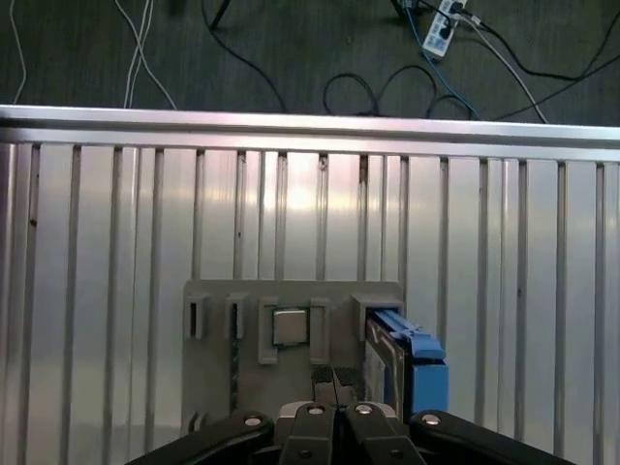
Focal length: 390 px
which is nearer, the spot at (438,426) or the spot at (197,67)
[A] the spot at (438,426)
[B] the spot at (197,67)
A
Depth reading at the spot at (447,216)?
[A] 58.2 cm
[B] 37.9 cm
B
Is the spot at (247,259) or the spot at (16,74) the nearer one?
[A] the spot at (247,259)
[B] the spot at (16,74)
A
i need the depth for the spot at (58,289)
[A] 66.0 cm
[B] 36.6 cm
B
Compute the depth of the spot at (288,224) in camera coordinates.
[A] 18.5 cm
[B] 37.3 cm
B
Kindly provide the distance between the spot at (288,224) and the spot at (197,67).
[A] 211.6 cm
[B] 424.0 cm
[C] 105.6 cm
[D] 849.6 cm
C
Find the distance between the spot at (447,216) and the spot at (58,289).
[A] 38.4 cm
[B] 19.9 cm
A
